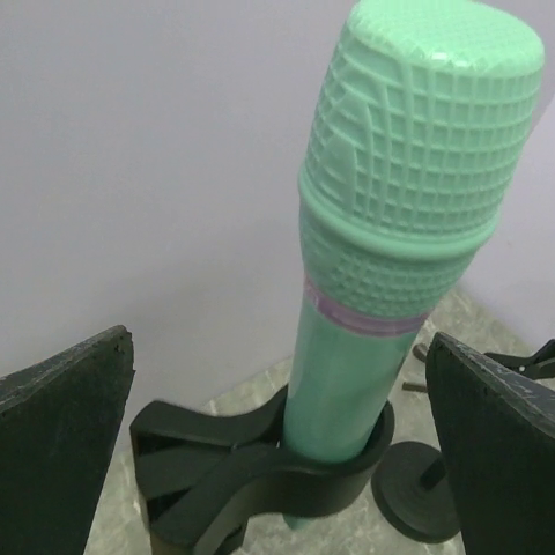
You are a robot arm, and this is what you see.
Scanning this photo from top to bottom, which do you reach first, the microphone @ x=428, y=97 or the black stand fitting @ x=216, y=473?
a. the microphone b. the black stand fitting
a.

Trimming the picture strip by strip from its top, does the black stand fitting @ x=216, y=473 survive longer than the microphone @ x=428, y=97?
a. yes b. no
a.

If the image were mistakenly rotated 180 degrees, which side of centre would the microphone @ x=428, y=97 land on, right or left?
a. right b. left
b.

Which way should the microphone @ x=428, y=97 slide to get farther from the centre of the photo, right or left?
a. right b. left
a.

